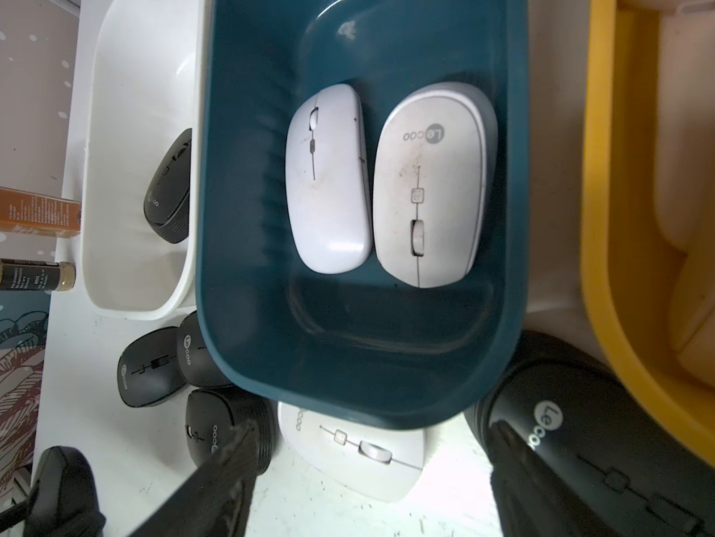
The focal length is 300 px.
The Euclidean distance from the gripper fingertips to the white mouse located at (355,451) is 76 mm.
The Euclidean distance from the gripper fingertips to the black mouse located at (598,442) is 81 mm.
